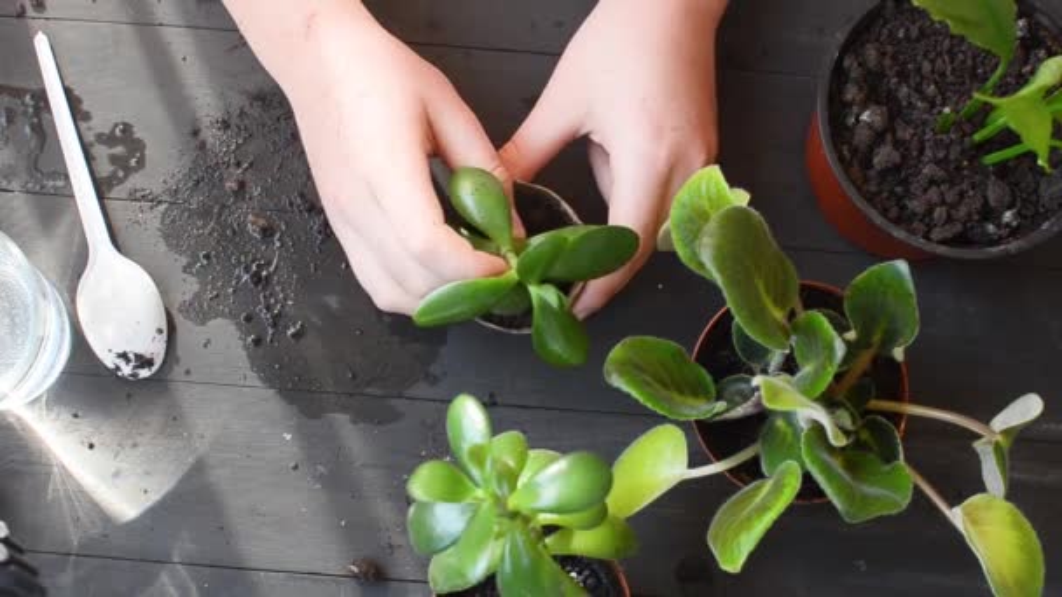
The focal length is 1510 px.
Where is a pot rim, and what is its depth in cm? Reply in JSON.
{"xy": [703, 346], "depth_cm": 64.5}
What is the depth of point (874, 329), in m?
0.565
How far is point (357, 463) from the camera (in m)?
0.690
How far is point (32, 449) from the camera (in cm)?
69.5
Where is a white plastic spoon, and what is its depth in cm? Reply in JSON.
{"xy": [107, 271], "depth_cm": 70.0}
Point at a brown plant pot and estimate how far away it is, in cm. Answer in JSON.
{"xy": [751, 426], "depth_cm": 64.0}
